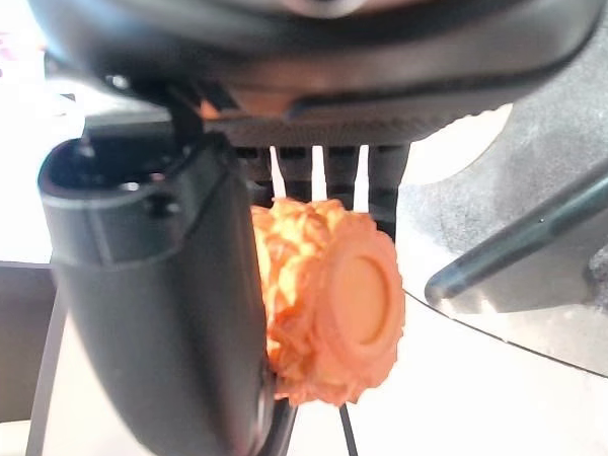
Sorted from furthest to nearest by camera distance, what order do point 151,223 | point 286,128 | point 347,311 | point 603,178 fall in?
point 603,178 > point 347,311 > point 286,128 > point 151,223

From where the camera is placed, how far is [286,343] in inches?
3.16

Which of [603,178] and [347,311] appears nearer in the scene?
[347,311]

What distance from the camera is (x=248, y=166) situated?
113mm

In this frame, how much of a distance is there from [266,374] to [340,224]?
5.1 cm

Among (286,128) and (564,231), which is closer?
(286,128)

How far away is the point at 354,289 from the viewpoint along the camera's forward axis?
0.098 m

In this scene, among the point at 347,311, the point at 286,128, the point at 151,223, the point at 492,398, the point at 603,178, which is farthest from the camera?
the point at 492,398

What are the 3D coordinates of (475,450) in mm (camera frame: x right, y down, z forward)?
(334, 433, 572)

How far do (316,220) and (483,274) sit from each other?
24.2cm

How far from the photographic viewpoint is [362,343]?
0.318 ft

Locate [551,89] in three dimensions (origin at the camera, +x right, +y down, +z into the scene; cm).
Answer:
(42.8, -23.9, 51.5)

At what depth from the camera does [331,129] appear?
6.8 centimetres

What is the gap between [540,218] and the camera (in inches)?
9.47

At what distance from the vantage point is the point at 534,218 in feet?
0.810

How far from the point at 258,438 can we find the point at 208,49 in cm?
7.6

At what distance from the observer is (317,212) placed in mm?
103

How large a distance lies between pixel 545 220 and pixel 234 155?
272mm

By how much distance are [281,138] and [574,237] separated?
264mm

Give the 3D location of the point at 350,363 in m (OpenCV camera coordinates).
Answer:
(0.014, 0.041, 0.091)

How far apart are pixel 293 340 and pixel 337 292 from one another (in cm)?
2.0

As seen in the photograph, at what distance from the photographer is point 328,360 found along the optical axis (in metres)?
0.086

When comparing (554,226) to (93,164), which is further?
(554,226)
